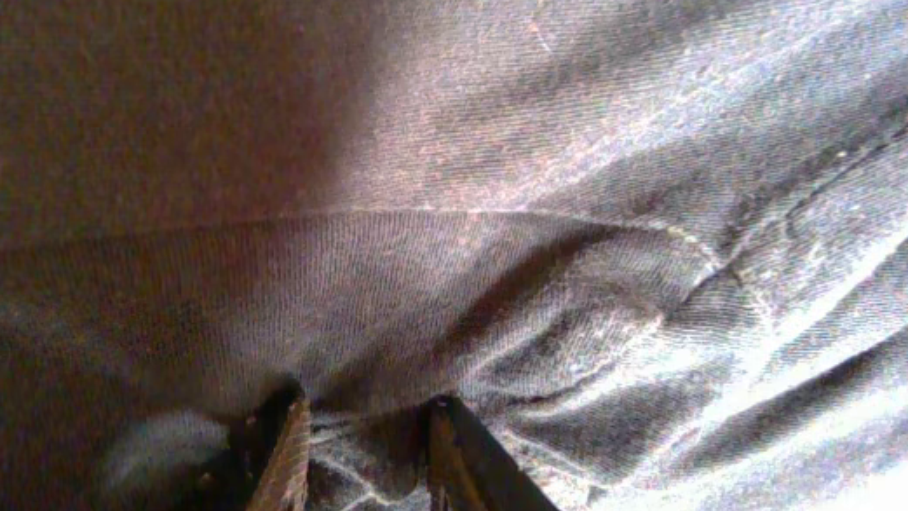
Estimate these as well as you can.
**Question:** Please give the horizontal and the vertical move that line up the jaws with the cloth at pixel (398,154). (in centimeters) A rough figure will do. Number only. Positive means left and up.
**Answer:** [+0, +5]

